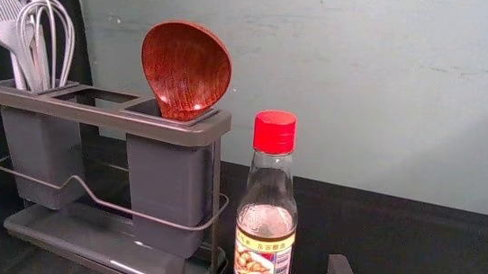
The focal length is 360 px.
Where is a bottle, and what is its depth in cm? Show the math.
Position in the image: (266, 226)
Endpoints: (237, 212), (296, 217)
Span in pixels = √((296 − 237)² + (217 − 212)²) = 59 px
Physical span ≈ 4.4 cm
Depth = focal length × physical span / span in pixels = 360 × 4.4 / 59 = 26.8 cm
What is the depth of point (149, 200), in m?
0.29
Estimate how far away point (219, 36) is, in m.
0.82
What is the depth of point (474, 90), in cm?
67.9
